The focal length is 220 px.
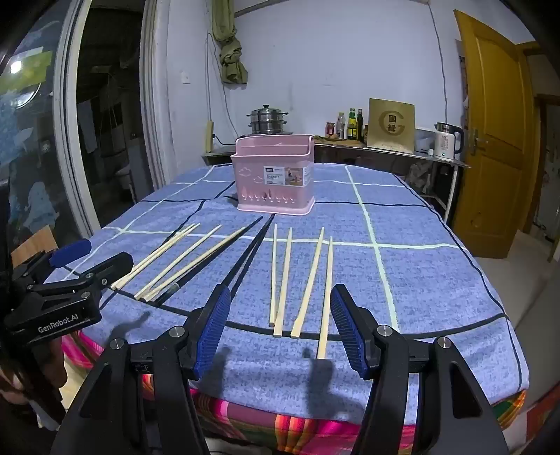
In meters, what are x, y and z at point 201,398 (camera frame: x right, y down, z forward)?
(-0.059, 0.123, 0.120)

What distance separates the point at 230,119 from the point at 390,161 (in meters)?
1.371

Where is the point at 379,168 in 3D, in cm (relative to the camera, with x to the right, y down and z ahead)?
(78.0, -51.2, 148.3)

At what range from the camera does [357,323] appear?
79 millimetres

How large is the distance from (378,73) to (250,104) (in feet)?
3.637

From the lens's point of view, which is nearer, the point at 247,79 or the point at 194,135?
the point at 194,135

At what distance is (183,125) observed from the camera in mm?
1180

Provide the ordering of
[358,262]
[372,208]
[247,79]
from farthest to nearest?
[247,79] > [372,208] > [358,262]

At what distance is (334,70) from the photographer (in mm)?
1282

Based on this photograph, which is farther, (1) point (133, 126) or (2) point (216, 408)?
(1) point (133, 126)

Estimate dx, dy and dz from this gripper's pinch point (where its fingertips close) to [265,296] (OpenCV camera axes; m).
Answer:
(-0.015, 0.029, 0.094)

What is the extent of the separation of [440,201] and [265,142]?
1.445 m

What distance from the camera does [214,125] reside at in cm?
145.0

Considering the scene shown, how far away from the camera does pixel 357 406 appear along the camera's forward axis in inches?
4.29

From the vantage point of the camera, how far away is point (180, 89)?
1.058 meters

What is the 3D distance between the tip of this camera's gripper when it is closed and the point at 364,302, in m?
0.116

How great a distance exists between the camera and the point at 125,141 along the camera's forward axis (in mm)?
2238

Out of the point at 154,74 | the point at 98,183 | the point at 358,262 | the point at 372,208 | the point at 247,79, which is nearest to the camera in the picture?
the point at 358,262

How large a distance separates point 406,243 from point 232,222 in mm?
293

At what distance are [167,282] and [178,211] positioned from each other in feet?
0.735

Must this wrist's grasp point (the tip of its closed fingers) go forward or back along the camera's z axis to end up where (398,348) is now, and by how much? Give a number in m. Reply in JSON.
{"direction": "back", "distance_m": 0.067}

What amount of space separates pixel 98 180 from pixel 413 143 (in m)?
4.048

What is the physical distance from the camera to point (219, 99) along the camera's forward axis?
1.436m

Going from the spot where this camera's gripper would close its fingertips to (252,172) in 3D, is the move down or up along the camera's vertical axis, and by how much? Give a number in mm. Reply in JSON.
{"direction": "up", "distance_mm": 150}

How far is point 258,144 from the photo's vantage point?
17.19 inches

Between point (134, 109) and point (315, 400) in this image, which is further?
point (134, 109)

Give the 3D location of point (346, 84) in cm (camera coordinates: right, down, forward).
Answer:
(52.7, -117.1, 131.1)
